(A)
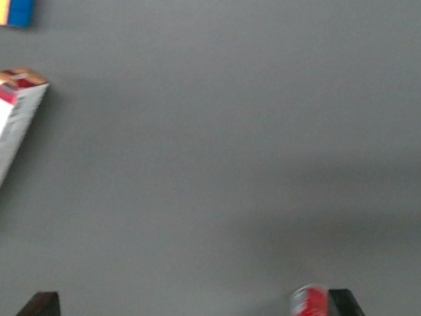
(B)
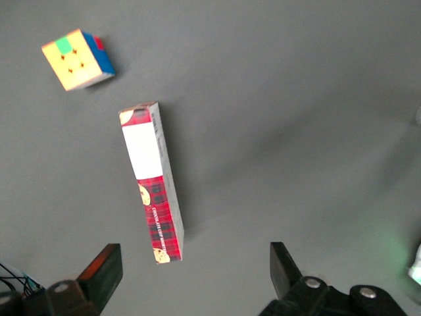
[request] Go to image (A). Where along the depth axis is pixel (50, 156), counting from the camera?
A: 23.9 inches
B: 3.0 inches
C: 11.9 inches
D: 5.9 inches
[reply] A
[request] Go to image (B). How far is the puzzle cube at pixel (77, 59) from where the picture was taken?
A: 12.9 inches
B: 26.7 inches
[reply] A
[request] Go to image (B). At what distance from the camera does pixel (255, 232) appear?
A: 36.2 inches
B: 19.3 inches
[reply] B
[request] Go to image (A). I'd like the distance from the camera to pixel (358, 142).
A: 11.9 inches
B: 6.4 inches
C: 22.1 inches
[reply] C
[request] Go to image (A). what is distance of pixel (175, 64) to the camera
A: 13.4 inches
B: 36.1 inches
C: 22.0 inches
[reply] C
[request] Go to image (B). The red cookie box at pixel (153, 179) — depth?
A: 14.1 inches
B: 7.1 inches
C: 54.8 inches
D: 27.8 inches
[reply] A
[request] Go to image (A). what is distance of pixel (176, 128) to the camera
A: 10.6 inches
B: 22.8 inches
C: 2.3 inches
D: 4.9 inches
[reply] B
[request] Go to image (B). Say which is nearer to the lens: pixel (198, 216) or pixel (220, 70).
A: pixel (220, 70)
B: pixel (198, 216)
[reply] A
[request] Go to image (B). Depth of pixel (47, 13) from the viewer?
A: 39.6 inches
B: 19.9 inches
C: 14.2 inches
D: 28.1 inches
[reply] C
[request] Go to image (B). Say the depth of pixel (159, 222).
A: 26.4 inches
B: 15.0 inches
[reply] B
